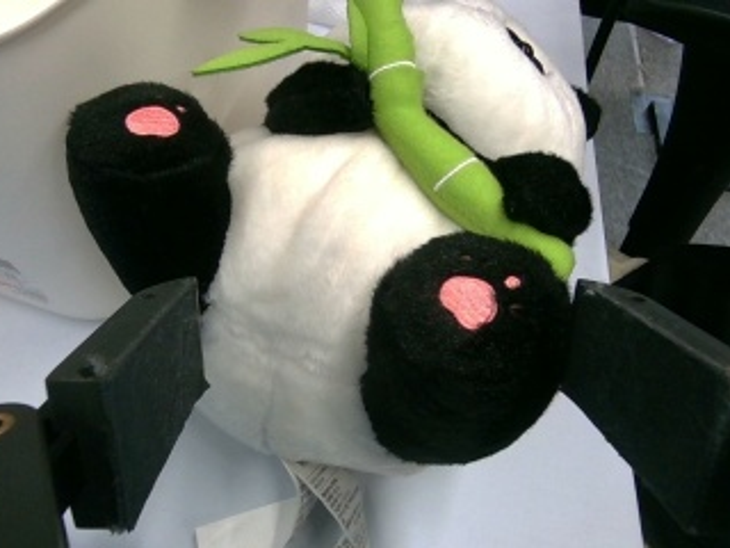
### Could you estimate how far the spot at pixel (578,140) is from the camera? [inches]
~8.2 inches.

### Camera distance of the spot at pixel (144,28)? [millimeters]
~142 millimeters.

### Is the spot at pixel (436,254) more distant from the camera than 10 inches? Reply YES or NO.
NO.

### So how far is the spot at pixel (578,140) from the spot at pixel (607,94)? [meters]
~1.431 meters.

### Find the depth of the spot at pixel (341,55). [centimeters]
~16.2 centimeters.

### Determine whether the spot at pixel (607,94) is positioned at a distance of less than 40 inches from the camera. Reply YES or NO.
NO.

